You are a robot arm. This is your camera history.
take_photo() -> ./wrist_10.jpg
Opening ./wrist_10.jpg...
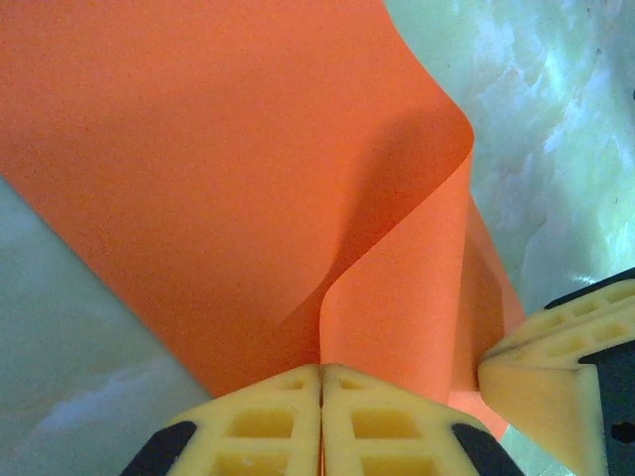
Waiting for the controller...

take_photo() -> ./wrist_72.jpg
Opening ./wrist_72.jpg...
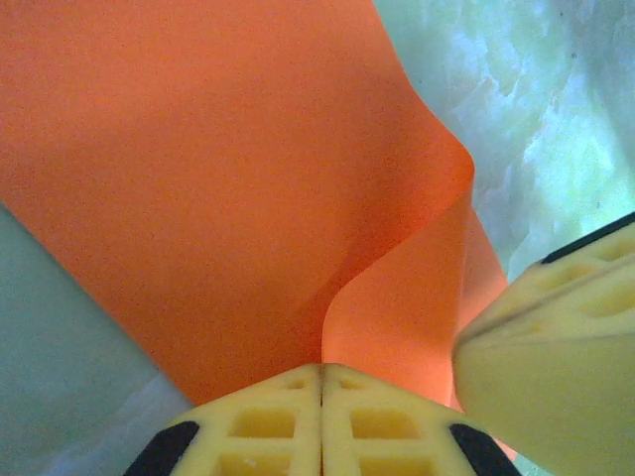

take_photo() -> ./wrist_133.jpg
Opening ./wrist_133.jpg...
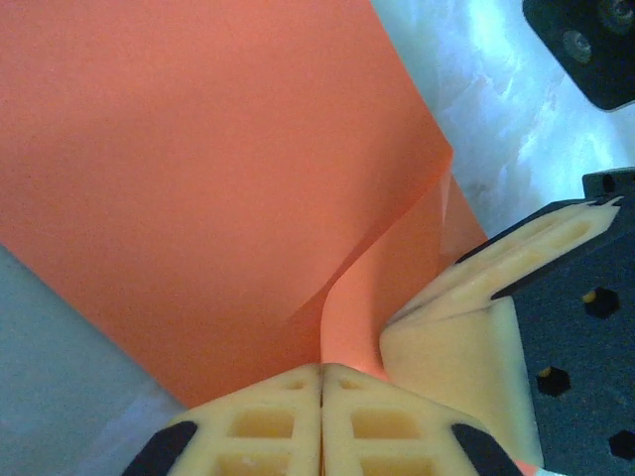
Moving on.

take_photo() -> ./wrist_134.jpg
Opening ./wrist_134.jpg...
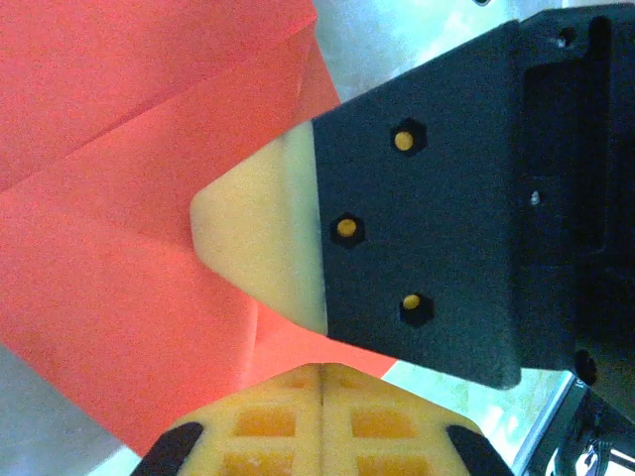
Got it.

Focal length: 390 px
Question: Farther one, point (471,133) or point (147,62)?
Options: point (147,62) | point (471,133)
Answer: point (147,62)

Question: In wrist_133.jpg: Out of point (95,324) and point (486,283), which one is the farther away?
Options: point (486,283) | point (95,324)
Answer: point (486,283)

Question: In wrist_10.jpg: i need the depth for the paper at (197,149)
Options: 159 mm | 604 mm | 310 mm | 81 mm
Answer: 81 mm

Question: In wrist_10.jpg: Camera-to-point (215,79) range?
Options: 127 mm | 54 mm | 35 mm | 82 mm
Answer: 82 mm

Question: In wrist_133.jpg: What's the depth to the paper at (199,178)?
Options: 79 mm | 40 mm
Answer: 79 mm

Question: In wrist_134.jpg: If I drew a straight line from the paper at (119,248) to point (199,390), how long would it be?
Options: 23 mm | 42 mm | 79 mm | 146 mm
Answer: 42 mm

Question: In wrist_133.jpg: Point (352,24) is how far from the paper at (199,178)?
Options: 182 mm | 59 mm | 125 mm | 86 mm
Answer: 59 mm

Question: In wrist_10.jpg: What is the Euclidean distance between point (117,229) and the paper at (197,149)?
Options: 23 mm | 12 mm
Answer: 23 mm

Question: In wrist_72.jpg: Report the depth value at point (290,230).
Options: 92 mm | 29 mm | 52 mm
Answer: 92 mm

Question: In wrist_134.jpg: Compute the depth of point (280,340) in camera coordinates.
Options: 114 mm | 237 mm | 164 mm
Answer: 114 mm

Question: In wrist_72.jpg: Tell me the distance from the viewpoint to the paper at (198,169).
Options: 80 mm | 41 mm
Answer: 80 mm

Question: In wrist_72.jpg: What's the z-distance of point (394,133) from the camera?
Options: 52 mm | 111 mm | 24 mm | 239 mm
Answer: 111 mm

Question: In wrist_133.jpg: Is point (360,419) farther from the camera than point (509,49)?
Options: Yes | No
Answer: No

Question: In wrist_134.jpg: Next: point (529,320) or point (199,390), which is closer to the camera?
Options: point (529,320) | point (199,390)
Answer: point (529,320)

